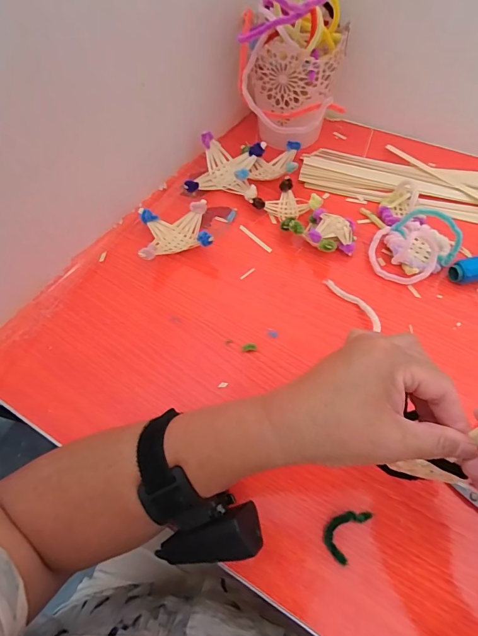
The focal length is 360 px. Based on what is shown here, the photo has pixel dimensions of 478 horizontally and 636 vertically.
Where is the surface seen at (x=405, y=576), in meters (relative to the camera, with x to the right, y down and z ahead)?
(0.126, 0.197, 0.272)

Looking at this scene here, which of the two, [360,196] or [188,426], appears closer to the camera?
[188,426]

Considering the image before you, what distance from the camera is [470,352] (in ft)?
1.174

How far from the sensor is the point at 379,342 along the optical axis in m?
0.215

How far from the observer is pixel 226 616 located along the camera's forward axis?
0.996ft

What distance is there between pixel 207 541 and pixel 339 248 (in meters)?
0.326

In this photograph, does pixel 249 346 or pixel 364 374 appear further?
pixel 249 346

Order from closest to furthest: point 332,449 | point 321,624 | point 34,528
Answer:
point 332,449, point 34,528, point 321,624

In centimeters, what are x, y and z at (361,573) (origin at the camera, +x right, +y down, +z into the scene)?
(9.3, 19.4, 27.2)

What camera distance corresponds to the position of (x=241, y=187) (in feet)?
1.636

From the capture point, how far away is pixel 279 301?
400 mm

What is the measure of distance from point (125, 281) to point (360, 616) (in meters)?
0.390

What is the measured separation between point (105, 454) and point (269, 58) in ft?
1.540

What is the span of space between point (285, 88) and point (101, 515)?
1.632 feet

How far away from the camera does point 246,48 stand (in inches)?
17.15

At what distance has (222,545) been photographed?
0.253m

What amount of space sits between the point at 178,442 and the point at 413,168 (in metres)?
0.479

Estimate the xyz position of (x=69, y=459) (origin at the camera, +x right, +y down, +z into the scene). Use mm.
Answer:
(-119, 100, 252)

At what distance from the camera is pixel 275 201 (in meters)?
0.474

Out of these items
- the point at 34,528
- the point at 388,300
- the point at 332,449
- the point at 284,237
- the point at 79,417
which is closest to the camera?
the point at 332,449

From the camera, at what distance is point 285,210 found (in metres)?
0.470

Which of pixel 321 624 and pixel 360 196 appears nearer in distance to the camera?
pixel 321 624

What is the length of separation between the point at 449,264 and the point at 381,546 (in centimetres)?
29.3
